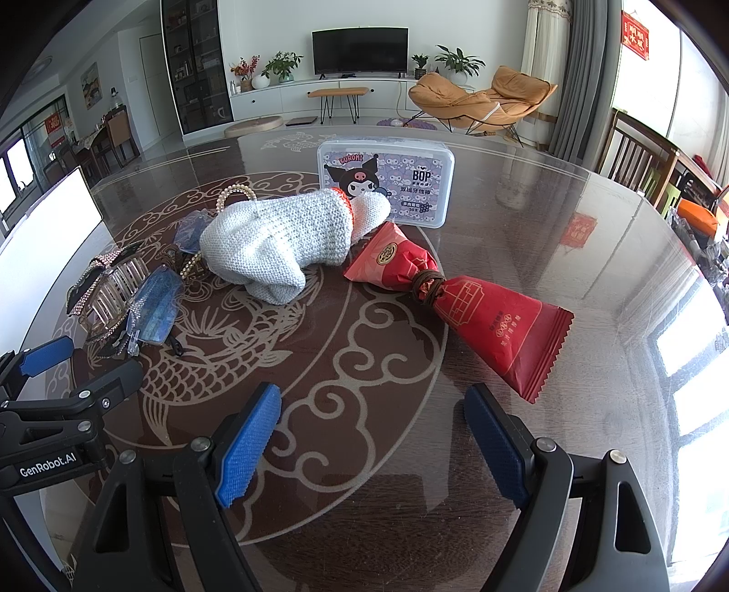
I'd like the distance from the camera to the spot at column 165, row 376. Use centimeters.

Maybe 12.5 cm.

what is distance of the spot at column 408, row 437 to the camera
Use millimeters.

Around 111 mm.

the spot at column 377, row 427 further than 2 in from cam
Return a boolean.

True

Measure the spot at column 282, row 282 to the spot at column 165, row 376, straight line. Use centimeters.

Just about 8.9 cm.

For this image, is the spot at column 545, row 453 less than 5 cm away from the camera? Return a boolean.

False

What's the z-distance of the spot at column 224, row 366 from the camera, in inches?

Depth: 5.2 in.

